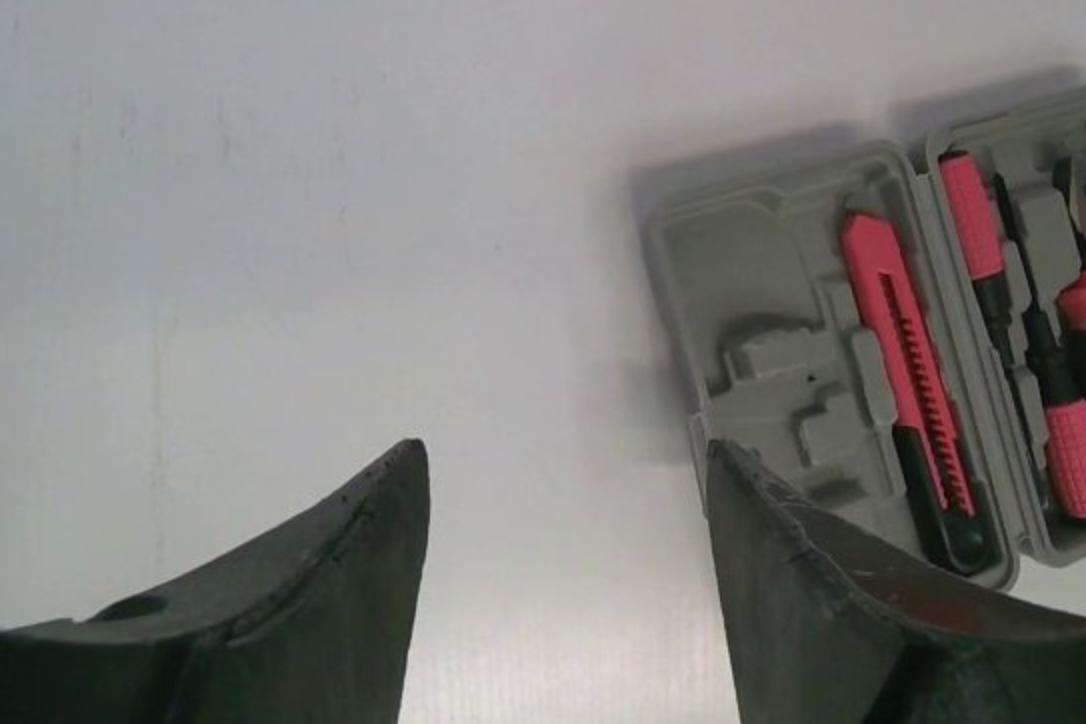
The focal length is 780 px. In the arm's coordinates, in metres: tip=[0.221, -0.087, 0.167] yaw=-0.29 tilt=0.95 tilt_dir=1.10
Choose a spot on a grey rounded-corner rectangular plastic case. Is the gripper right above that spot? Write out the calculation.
Grey rounded-corner rectangular plastic case: pixel (775, 347)
Spot straight below the gripper: (473, 433)
Gap right in the picture ≈ 0.117 m
Gap up in the picture ≈ 0.034 m
Picture right, in the arm's axes = (cos(yaw), sin(yaw)) = (cos(-0.29), sin(-0.29)) = (0.958, -0.286)
Picture up, in the arm's axes = (-sin(yaw), cos(yaw)) = (0.286, 0.958)
Move = gap right × picture right + gap up × picture up = 0.117 × (0.958, -0.286) + 0.034 × (0.286, 0.958) = (0.122, -0.001) m
Target = tip + move = (0.221, -0.087) + (0.122, -0.001) = (0.343, -0.088) m
Distance to move = √(0.122² + (-0.001)²) = 0.122 m
Lined up (within 0.02 m)? 0.122 ≥ 0.02, so no
